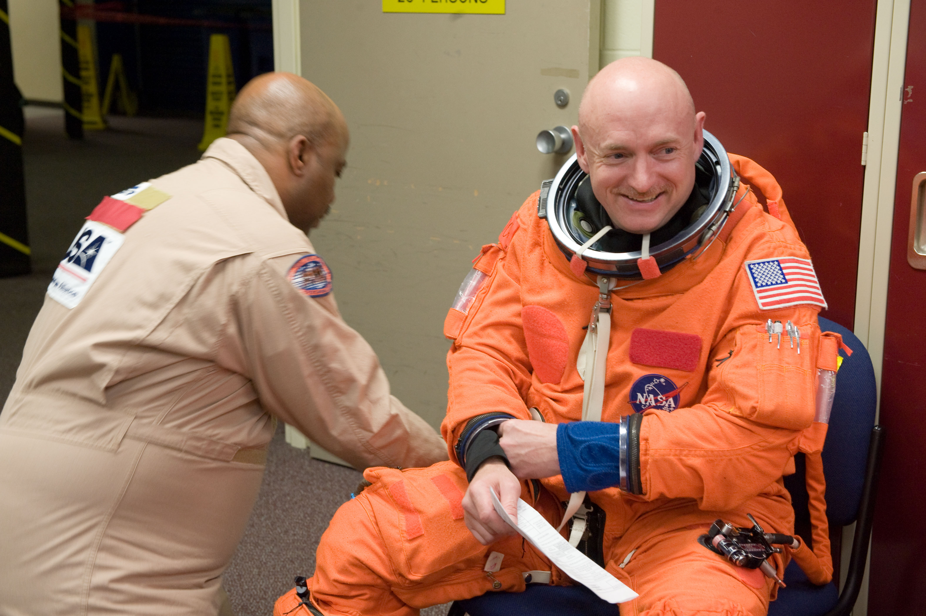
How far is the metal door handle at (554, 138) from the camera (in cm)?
346.9
